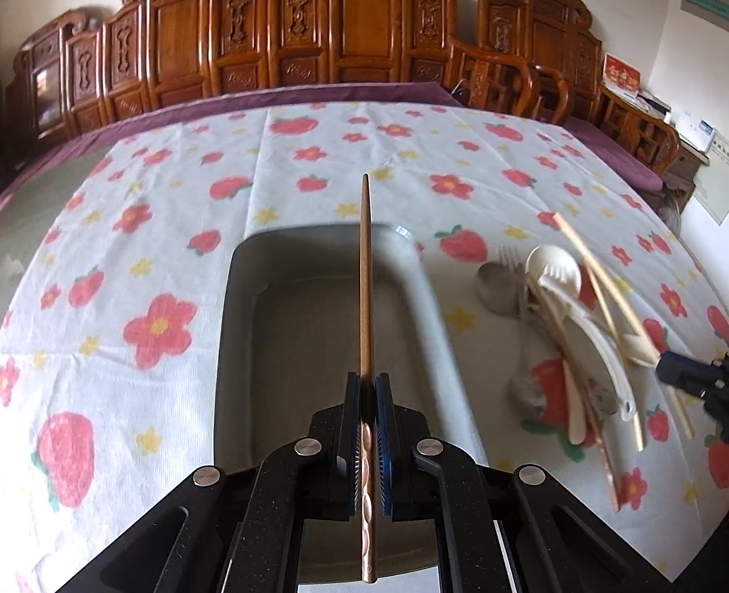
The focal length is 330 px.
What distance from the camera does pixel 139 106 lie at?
0.901 meters

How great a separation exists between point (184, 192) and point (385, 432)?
381 millimetres

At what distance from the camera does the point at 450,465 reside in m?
0.070

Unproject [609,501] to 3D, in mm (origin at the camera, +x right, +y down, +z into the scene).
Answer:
(176, 146, 150)

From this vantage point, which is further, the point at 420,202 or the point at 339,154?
the point at 339,154

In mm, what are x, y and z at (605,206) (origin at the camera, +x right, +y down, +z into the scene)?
(378, -144, 398)

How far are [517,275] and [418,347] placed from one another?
12.0 centimetres

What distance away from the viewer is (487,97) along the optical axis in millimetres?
821

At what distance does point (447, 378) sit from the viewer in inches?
6.66

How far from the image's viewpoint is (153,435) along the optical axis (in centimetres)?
17.2

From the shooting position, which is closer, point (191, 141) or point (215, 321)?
point (215, 321)

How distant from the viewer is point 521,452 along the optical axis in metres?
0.181

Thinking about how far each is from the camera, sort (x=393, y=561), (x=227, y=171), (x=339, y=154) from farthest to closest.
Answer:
(x=339, y=154) → (x=227, y=171) → (x=393, y=561)

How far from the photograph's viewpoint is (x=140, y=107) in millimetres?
905

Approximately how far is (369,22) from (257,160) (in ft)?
3.180

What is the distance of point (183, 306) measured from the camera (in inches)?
9.42

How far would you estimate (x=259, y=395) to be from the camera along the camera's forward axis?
19.8 centimetres

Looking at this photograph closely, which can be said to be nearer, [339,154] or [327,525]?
[327,525]

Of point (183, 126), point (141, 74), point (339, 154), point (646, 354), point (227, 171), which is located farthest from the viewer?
point (141, 74)

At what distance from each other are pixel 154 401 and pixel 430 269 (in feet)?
0.801

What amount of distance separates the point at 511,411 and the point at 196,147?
1.723 ft

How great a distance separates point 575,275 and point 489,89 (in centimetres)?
84.1

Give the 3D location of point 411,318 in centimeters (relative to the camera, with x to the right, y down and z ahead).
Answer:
(3.4, 1.6, 23.5)
